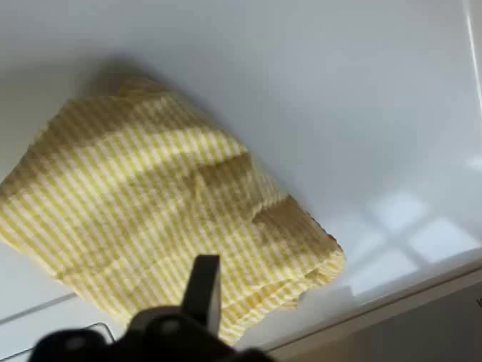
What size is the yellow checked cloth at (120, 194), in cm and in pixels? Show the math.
Physical span ≈ 22.7 cm
Edge pixels: (40, 132), (269, 310)
Apparent span = √((269 - 40)² + (310 - 132)²) = 290 px
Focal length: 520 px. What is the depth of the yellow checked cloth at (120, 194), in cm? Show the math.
Distance = focal length · physical span / apparent span = 520 · 22.7 / 290 = 40.7 cm
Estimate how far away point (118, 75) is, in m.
0.422
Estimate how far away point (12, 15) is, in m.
0.388
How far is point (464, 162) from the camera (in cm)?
52.9
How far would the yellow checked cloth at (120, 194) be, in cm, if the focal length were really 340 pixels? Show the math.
Distance = focal length · physical span / apparent span = 340 · 22.7 / 290 = 26.6 cm
